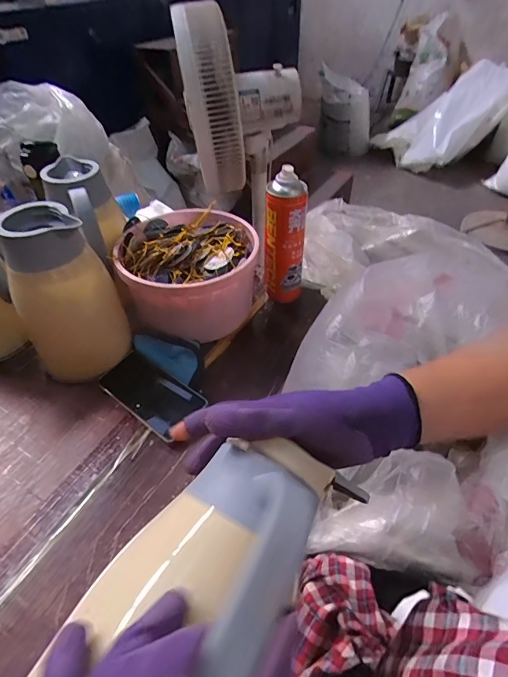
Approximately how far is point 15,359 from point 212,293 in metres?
0.349

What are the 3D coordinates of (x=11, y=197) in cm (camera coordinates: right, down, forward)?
(-59.2, -34.4, 96.6)

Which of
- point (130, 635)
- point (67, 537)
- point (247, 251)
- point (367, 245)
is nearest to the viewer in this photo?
point (130, 635)

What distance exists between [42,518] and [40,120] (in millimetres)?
1105

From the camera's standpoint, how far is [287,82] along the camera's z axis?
36.33 inches

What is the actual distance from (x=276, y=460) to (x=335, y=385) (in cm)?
22.5

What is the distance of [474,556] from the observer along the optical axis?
54.0 cm

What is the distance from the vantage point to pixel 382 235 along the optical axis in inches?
55.01

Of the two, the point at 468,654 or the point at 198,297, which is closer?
the point at 468,654

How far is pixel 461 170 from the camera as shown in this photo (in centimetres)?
245.5

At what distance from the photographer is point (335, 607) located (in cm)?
42.9

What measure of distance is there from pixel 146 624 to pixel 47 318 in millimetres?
441

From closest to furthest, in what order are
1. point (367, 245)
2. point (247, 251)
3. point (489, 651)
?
point (489, 651), point (247, 251), point (367, 245)

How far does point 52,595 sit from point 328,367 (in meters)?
0.382

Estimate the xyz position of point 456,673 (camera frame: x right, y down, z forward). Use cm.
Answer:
(11.4, 18.8, 22.2)

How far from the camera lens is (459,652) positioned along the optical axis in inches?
8.93

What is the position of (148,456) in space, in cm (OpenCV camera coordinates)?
(-13.6, 15.2, 51.1)

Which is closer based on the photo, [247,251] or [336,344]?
[336,344]

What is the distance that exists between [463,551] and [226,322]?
1.529 feet

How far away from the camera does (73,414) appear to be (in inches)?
22.19

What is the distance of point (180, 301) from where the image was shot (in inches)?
22.40

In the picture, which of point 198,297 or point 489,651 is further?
point 198,297

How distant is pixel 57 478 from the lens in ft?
1.611
